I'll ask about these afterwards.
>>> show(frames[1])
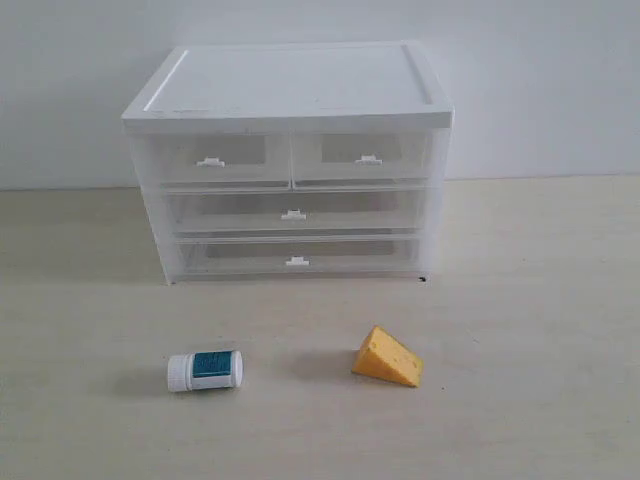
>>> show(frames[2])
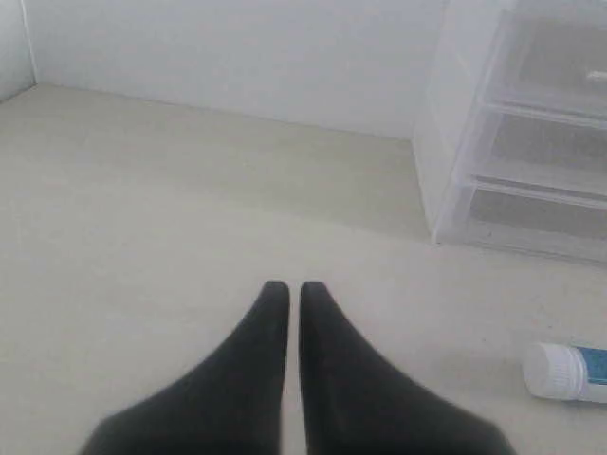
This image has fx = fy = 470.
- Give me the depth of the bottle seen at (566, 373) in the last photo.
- 31.6 centimeters
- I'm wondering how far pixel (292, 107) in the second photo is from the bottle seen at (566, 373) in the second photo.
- 45.0 centimeters
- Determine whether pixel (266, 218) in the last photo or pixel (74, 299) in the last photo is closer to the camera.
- pixel (74, 299) in the last photo
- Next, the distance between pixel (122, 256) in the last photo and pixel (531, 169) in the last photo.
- 36.4 centimeters
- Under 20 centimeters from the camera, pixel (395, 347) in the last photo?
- no
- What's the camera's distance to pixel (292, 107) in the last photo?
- 64.0 centimeters
